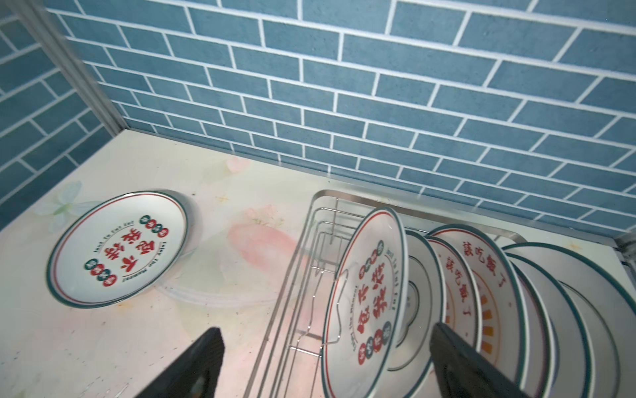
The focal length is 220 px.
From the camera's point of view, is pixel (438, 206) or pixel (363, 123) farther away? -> Pixel (438, 206)
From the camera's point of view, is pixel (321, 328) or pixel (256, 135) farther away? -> Pixel (256, 135)
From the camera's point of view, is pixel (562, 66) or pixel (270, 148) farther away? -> Pixel (270, 148)
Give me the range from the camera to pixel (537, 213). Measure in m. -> 0.477 m
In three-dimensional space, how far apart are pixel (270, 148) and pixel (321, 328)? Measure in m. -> 0.380 m
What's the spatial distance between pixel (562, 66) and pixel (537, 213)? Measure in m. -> 0.297 m
